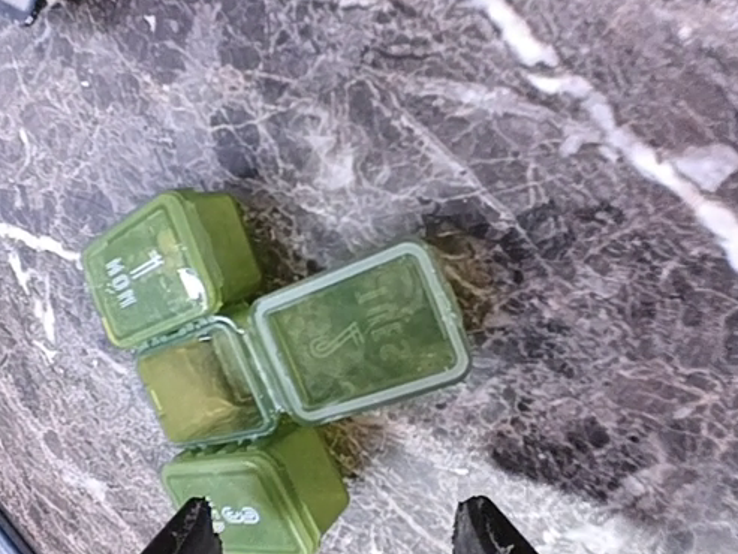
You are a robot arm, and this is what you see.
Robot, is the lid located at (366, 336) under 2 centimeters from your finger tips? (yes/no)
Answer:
no
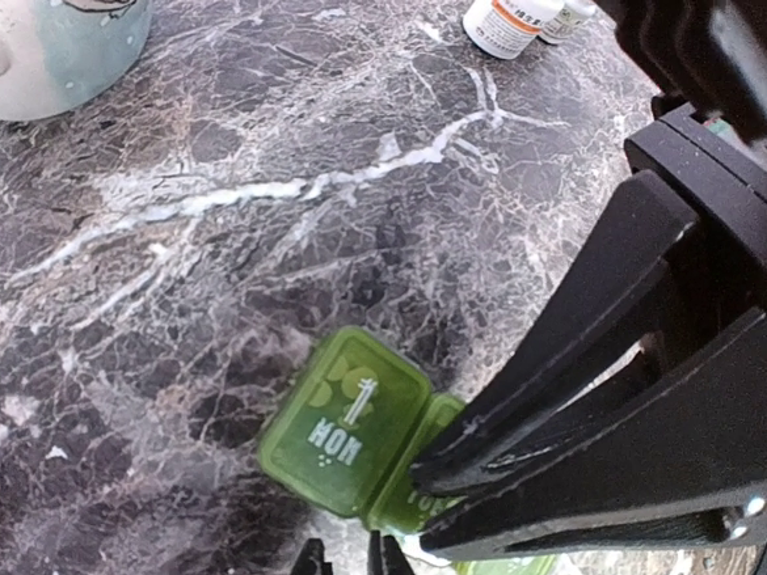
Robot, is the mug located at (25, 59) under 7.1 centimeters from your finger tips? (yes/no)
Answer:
no
